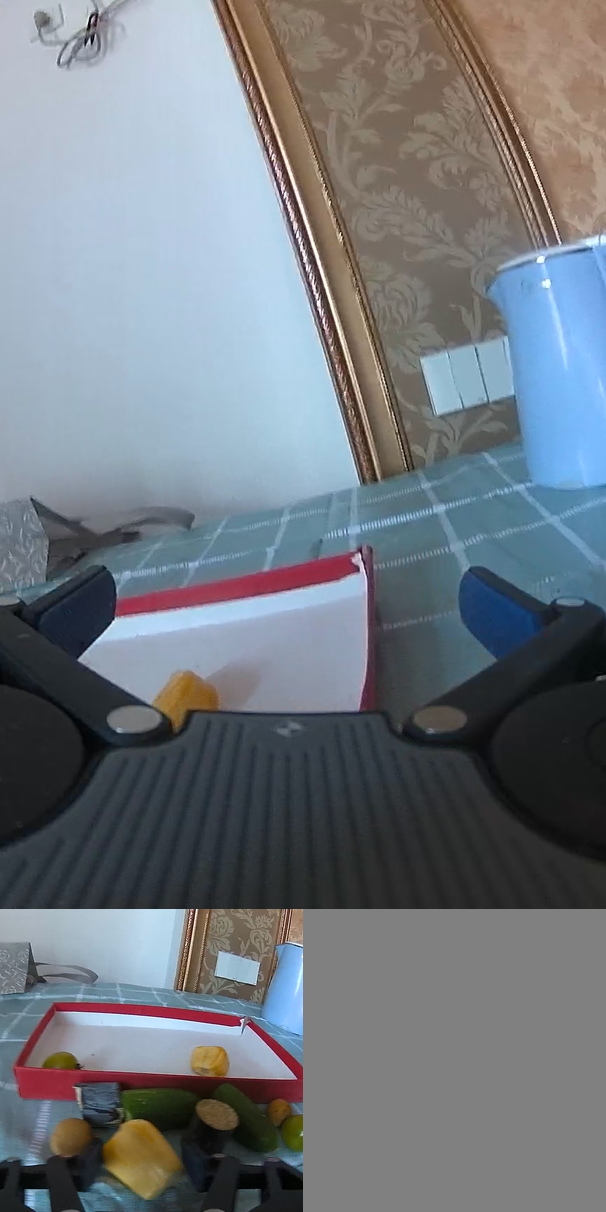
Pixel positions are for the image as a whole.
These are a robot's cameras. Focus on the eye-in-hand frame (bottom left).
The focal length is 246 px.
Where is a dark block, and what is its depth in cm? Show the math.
Position in the image: (100, 1103)
Edge pixels: (96, 1082), (105, 1127)
Apparent span = √((105 − 96)² + (1127 − 1082)²) = 46 px
True span ≈ 3.3 cm
Distance = focal length × true span / apparent span = 246 × 3.3 / 46 = 17.6 cm
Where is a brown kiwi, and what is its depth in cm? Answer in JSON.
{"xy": [71, 1141], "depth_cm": 14.5}
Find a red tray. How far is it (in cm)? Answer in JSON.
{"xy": [161, 1083], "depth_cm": 20.3}
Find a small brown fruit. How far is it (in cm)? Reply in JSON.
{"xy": [278, 1110], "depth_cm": 20.8}
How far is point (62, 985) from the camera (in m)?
0.563
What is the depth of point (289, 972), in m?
0.486
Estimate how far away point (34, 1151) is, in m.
0.156
